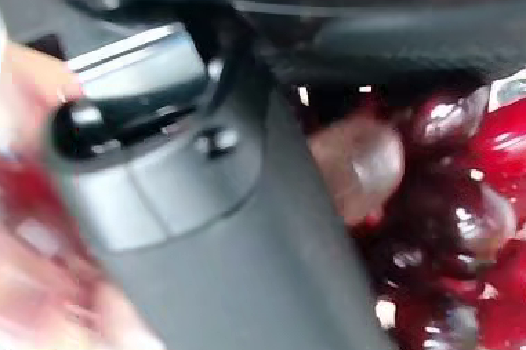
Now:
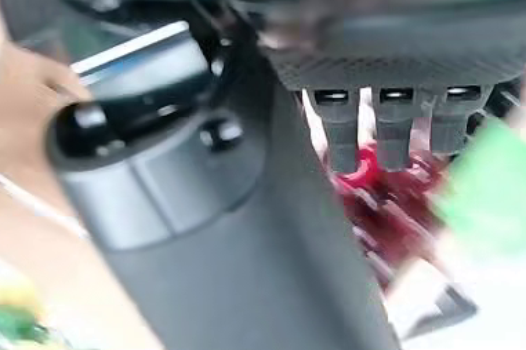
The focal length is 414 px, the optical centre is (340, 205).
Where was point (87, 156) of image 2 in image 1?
on the gripper
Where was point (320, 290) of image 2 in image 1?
on the gripper
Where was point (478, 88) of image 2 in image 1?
on the gripper
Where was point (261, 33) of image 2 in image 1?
on the gripper
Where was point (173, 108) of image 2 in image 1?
on the gripper
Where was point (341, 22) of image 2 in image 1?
on the gripper
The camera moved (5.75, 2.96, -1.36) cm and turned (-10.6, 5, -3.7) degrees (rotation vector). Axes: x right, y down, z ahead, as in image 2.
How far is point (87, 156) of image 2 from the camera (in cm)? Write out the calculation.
In image 1: it moves with the camera, so can't triangulate
Depth: about 5.0 cm
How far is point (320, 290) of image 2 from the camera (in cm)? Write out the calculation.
In image 1: it moves with the camera, so can't triangulate
Depth: about 6.2 cm
